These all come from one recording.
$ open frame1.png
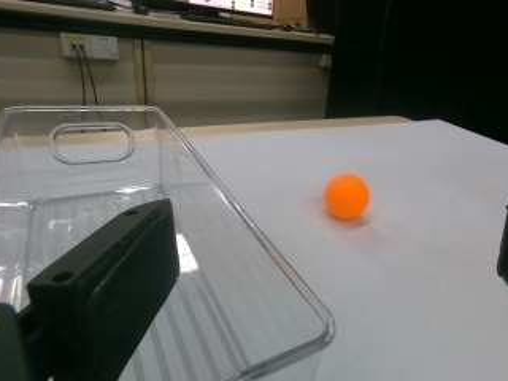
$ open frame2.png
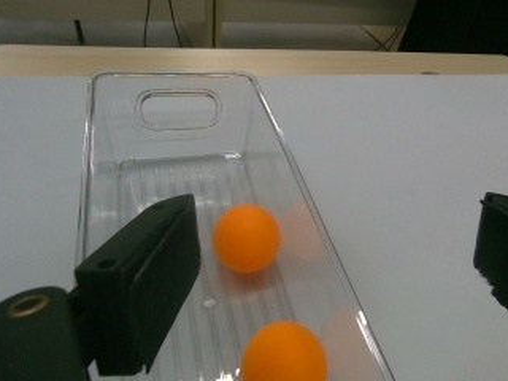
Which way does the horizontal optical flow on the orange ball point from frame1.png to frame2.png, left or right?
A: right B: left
B
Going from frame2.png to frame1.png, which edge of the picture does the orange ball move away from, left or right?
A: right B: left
B
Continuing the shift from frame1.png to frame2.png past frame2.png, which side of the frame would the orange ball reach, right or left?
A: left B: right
A
